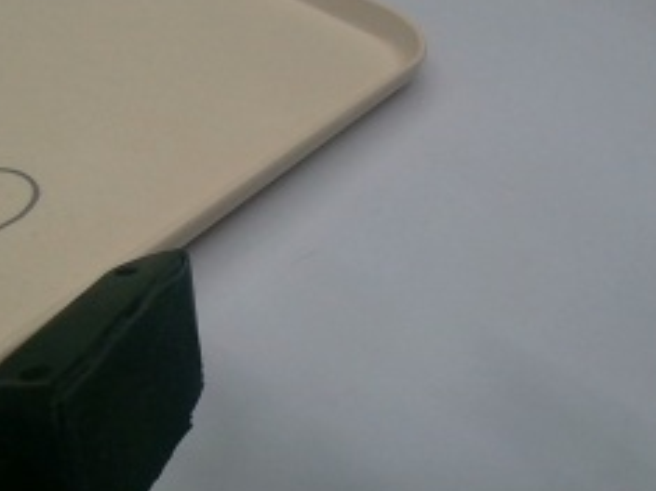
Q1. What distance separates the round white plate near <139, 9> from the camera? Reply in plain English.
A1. This photo doesn't show any round white plate.

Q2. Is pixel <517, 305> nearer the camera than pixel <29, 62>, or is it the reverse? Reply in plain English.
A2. Pixel <517, 305> is nearer.

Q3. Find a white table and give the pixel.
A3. <526, 252>

